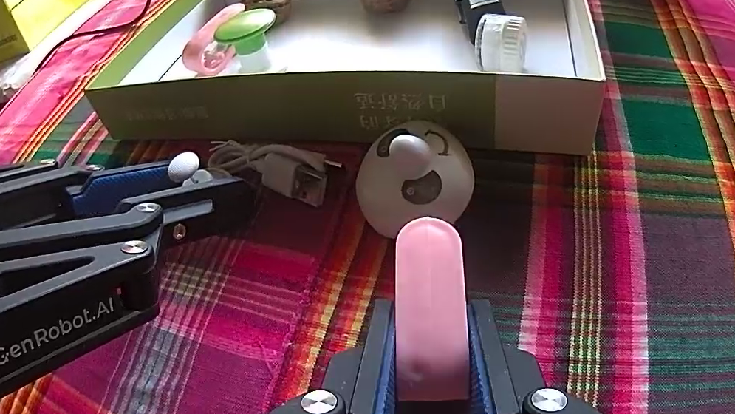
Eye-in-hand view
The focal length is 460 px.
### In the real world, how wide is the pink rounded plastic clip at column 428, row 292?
Probably around 1.7 cm.

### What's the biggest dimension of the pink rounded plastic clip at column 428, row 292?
I make the pink rounded plastic clip at column 428, row 292 about 4.7 cm.

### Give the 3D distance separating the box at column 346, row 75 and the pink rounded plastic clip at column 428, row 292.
Close to 8.3 cm.

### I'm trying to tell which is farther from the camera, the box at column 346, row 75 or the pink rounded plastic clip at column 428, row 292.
Farther: the box

